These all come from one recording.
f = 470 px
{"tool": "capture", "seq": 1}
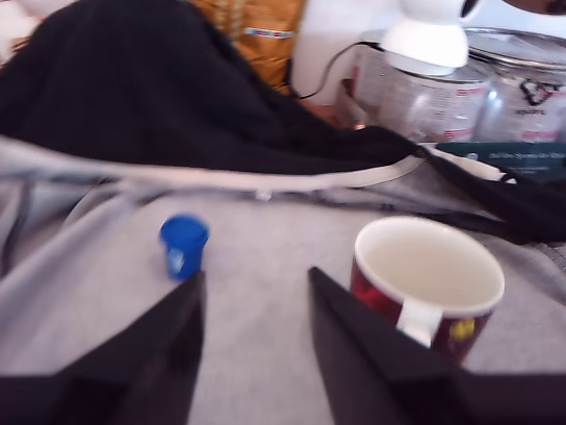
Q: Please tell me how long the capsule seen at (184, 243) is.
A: 50 mm.
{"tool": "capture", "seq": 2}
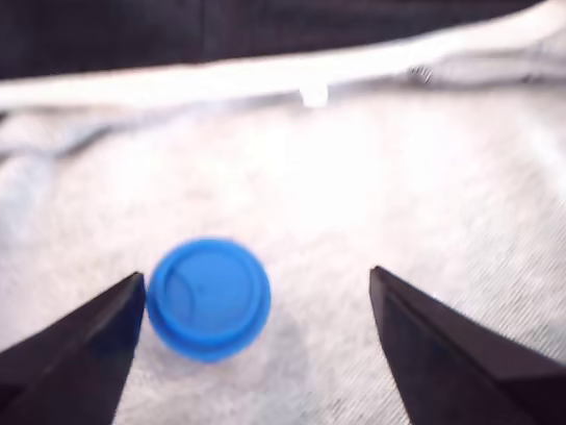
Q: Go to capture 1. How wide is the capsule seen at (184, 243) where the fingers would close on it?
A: 30 mm.
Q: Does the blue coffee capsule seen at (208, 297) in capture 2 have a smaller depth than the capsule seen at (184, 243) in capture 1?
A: Yes.
